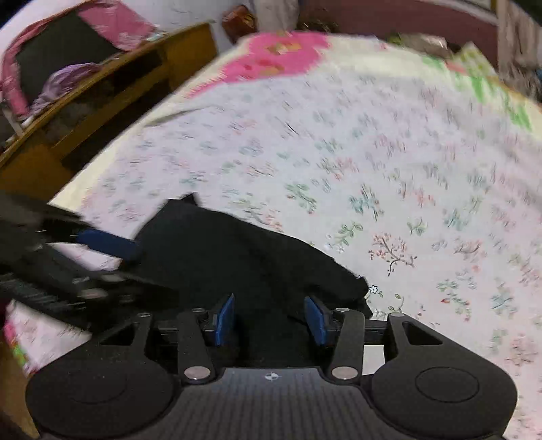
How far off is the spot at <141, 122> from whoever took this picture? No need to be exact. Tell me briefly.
I'd say 53 cm.

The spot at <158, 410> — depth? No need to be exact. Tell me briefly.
Roughly 4 cm.

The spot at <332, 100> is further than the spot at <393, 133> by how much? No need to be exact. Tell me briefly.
Roughly 8 cm.

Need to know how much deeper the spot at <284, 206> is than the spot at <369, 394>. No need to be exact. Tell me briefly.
Just about 25 cm.

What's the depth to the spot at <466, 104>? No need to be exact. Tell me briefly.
Depth: 36 cm.

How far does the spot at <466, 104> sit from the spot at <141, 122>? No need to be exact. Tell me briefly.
Looks like 77 cm.

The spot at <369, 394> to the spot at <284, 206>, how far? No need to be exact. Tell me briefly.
~27 cm

